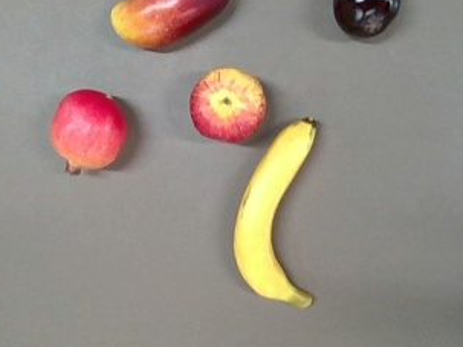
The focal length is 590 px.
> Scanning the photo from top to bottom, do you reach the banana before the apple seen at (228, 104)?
No
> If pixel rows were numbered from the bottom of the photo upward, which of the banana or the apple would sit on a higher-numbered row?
The apple
